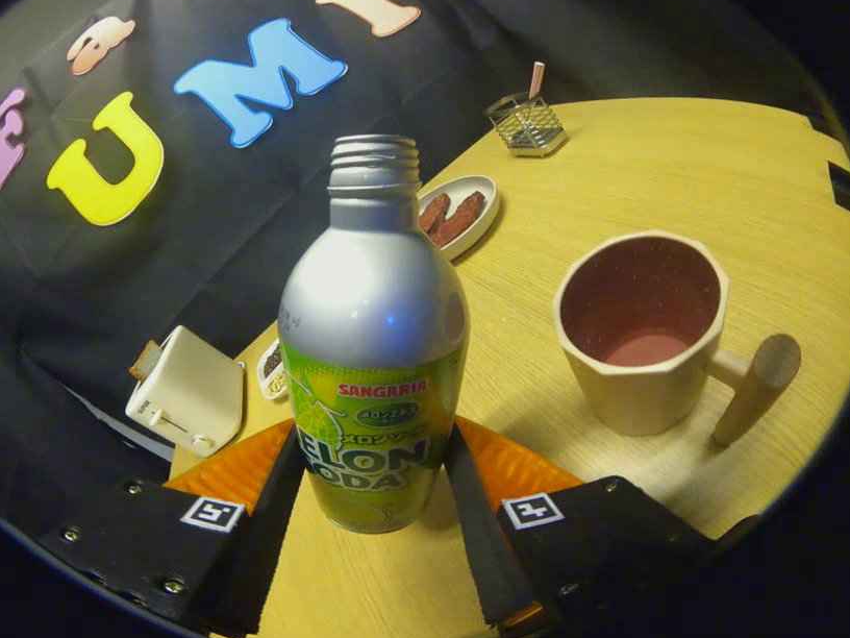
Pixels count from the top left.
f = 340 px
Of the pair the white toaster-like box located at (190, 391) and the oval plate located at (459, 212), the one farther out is the oval plate.
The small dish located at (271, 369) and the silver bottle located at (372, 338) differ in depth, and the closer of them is the silver bottle.
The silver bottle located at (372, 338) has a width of 2.1 in.
